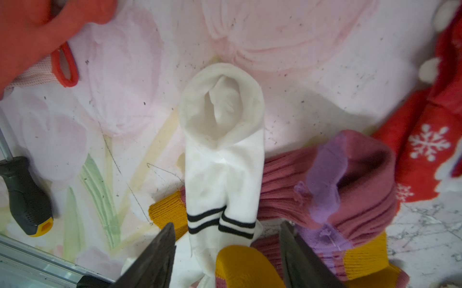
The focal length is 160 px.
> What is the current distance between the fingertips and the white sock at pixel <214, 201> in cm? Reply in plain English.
The distance separating the white sock at pixel <214, 201> from the fingertips is 4.4 centimeters.
